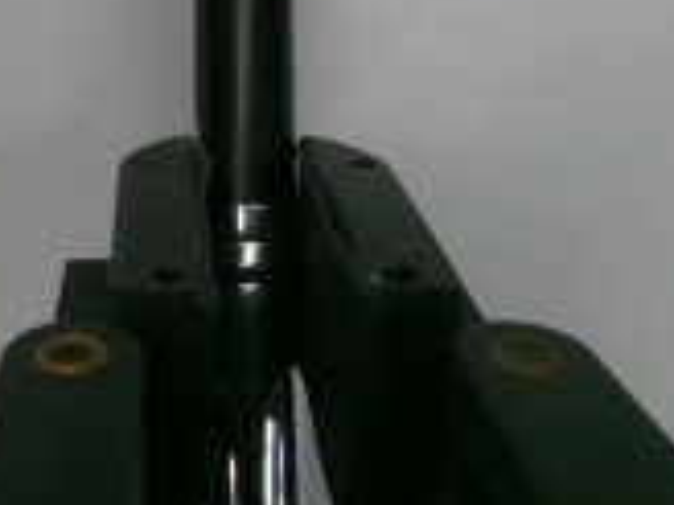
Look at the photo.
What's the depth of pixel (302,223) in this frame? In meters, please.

Close to 0.092 meters.

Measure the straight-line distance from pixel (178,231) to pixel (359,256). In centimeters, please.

They're about 1.6 centimeters apart.

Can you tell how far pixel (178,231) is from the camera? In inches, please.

That's 3.1 inches.

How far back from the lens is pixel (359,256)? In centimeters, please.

I'd say 7.8 centimeters.

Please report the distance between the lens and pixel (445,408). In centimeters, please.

It's about 7.7 centimeters away.

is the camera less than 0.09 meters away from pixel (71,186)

nope

